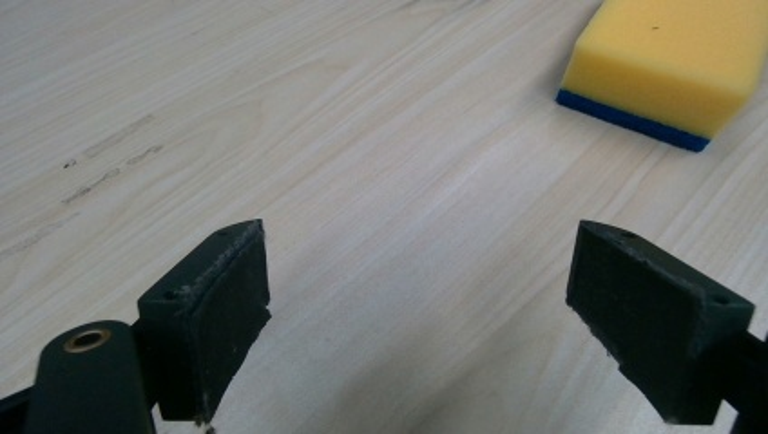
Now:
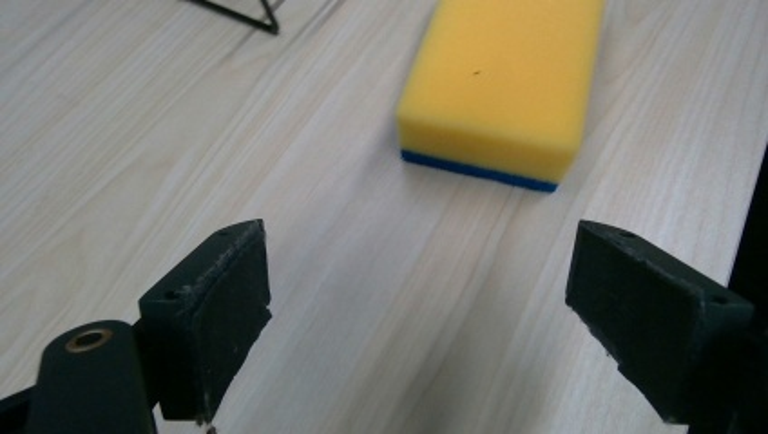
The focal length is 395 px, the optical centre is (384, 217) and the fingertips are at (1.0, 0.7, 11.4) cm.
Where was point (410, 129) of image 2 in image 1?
[583, 61]
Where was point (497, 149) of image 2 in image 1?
[662, 91]
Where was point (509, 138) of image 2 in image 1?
[681, 78]
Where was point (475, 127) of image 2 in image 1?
[649, 65]
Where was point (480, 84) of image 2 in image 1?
[658, 36]
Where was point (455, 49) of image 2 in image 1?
[636, 9]
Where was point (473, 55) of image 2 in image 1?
[653, 13]
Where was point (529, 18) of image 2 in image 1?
out of view
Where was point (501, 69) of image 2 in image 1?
[679, 28]
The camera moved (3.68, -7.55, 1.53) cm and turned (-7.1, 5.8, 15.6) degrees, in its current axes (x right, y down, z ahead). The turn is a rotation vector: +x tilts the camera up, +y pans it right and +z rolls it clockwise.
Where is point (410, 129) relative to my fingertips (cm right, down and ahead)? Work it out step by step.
Match in image 1: (583, 61)
Lens distortion: small
With the camera's turn undone = (583, 61) rotated by (7.1, -5.8, -15.6) degrees = (491, -36)
Shift in y = -36 - 129 = -165 px
Pixels from centre = -36 - 217 = -253 px
Depth = (focal length * move down - pixels from centre * move ahead) / shift = (395 * (-7.55) - (-253) * 1.53) / (-165) = (-2982.25 - (-387.09)) / (-165) = -2595.16 / (-165) = 15.7 cm
Right of the camera = (x - centre x) * depth / focal length = (410 - 384) * 15.7 / 395 = 1.0 cm
Down from the camera = (y - centre y) * depth / focal length = (129 - 217) * 15.7 / 395 = -3.5 cm
From the fingertips = (right, down, depth) - fingertips = (1.0, -3.5, 15.7) - (1.0, 0.7, 11.4) = (0.0, -4.2, 4.3) cm
Between the fingers? no
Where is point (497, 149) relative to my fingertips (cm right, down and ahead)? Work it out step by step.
Match in image 1: (662, 91)
Lens distortion: small
With the camera's turn undone = (662, 91) rotated by (7.1, -5.8, -15.6) degrees = (571, -22)
Shift in y = -22 - 149 = -171 px
Pixels from centre = -22 - 217 = -239 px
Depth = (focal length * move down - pixels from centre * move ahead) / shift = (395 * (-7.55) - (-239) * 1.53) / (-171) = (-2982.25 - (-365.67)) / (-171) = -2616.58 / (-171) = 15.3 cm
Right of the camera = (x - centre x) * depth / focal length = (497 - 384) * 15.3 / 395 = 4.4 cm
Down from the camera = (y - centre y) * depth / focal length = (149 - 217) * 15.3 / 395 = -2.6 cm
From the fingertips = (right, down, depth) - fingertips = (4.4, -2.6, 15.3) - (1.0, 0.7, 11.4) = (3.4, -3.3, 3.9) cm
Between the fingers? no
